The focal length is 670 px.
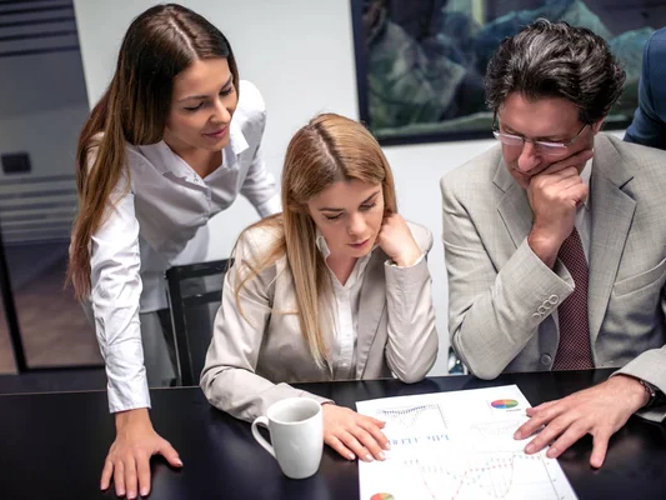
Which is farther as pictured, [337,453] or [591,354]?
[591,354]

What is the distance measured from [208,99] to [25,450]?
2.69ft

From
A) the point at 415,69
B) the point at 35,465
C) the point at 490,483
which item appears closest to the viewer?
the point at 490,483

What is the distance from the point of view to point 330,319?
1.51 m

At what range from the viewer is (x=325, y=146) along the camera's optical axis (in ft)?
4.54

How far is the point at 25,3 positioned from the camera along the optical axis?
323 cm

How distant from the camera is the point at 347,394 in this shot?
1334mm

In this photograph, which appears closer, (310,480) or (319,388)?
(310,480)

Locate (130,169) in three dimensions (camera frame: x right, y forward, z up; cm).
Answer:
(-47, 157, 19)

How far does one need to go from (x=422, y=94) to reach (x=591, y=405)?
6.08 feet

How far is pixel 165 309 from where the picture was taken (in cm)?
205

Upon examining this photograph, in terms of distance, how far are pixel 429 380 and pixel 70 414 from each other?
746 mm

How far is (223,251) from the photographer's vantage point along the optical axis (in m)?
3.02

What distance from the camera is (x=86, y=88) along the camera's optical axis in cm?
307

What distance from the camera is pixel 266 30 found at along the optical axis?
9.00ft

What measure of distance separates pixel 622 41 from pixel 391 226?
5.53 feet

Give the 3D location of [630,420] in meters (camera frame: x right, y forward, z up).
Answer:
(0.51, 1.14, -0.29)

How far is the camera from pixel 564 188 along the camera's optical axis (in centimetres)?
134

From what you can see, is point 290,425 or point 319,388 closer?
point 290,425

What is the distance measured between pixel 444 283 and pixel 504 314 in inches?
62.6

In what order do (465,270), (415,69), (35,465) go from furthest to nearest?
(415,69) → (465,270) → (35,465)

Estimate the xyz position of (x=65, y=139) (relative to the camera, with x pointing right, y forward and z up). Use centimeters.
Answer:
(-135, 342, 56)

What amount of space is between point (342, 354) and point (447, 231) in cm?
37
